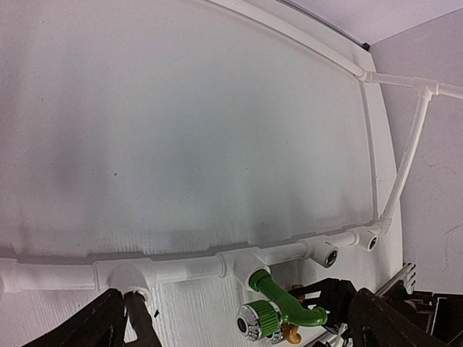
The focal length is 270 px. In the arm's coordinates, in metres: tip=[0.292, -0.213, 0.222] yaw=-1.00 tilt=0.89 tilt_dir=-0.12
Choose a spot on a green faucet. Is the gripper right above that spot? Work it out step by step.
Green faucet: pixel (289, 308)
Where the gripper would land: (118, 249)
Offset right in the picture ≈ 0.137 m
Offset up in the picture ≈ -0.056 m
Picture right, in the arm's axes = (cos(yaw), sin(yaw)) = (cos(-1.00), sin(-1.00)) = (0.540, -0.841)
Picture up, in the arm's axes = (-sin(yaw), cos(yaw)) = (0.841, 0.540)
Move = offset right × picture right + offset up × picture up = 0.137 × (0.540, -0.841) + (-0.056) × (0.841, 0.540) = (0.027, -0.145) m
Target = tip + move = (0.292, -0.213) + (0.027, -0.145) = (0.319, -0.358) m
Length of the move = √(0.027² + (-0.145)²) = 0.147 m
Lined up (within 0.02 m)? 0.147 ≥ 0.02, so no
